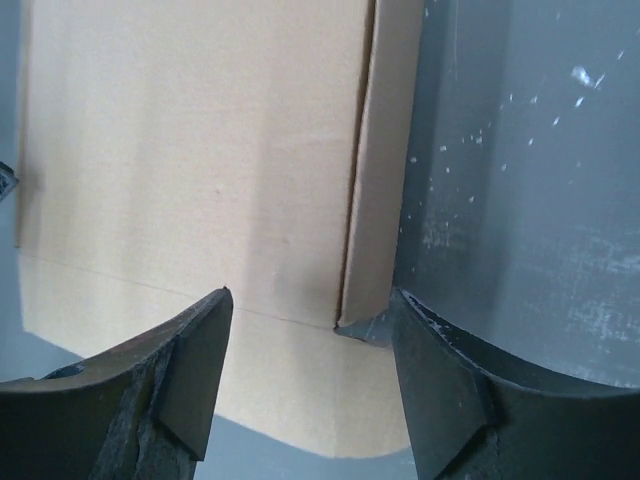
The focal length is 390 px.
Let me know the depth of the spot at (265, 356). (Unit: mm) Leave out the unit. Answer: 177
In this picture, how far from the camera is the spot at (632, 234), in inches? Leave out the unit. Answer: 6.5
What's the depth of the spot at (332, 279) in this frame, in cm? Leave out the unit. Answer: 15.9
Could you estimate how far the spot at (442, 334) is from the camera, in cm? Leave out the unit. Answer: 9.8
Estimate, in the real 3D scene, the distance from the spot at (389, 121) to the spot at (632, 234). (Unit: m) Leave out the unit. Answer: 0.114
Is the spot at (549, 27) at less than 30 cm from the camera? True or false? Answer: True
